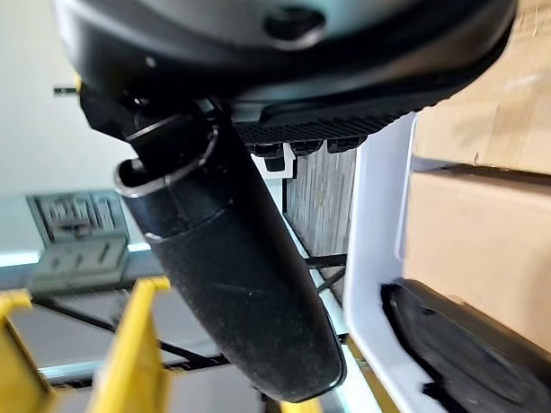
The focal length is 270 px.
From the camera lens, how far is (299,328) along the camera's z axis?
0.260ft

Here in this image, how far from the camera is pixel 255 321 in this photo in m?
0.076

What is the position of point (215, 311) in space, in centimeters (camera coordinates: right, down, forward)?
(-1.7, 2.9, 7.4)

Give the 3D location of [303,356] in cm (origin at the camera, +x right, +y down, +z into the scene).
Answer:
(0.9, 4.8, 8.5)

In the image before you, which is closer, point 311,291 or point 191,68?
point 191,68

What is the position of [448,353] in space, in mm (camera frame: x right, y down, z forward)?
(248, 211, 382)

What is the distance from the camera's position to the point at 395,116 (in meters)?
0.078

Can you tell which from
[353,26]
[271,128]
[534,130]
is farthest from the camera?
[534,130]

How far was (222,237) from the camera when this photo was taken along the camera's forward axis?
0.067 metres

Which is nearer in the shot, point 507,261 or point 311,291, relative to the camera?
point 311,291

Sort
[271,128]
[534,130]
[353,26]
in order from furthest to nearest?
1. [534,130]
2. [271,128]
3. [353,26]

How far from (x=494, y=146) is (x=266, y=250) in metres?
0.385

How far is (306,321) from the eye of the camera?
0.262 feet

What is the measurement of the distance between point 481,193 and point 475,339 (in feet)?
0.618

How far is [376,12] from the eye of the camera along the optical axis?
4.7 cm

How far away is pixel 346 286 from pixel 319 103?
0.525 m

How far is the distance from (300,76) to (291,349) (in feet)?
0.247

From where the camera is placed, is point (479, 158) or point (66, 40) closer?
point (66, 40)

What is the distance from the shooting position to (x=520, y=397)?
0.288m

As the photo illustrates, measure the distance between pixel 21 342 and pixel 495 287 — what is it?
1218mm

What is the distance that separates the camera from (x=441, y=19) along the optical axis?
1.93 inches

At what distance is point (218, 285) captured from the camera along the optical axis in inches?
2.79

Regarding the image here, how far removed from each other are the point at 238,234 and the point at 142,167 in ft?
0.090
